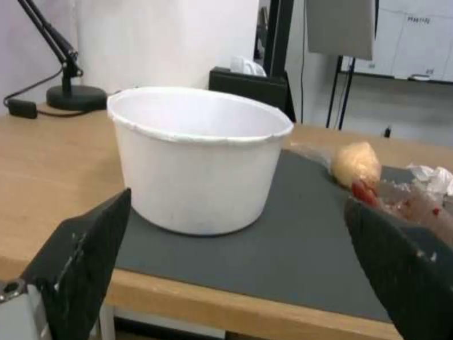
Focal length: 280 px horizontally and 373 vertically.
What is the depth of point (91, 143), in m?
0.51
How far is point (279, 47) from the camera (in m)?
0.89
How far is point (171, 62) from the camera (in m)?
0.82
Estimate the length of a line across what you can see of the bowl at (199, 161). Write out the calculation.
Physical size ~ 17.8 cm
Opposite edges: (118, 149), (274, 174)
Apparent size = sqrt((274 - 118)**2 + (174 - 149)**2) = 158 px
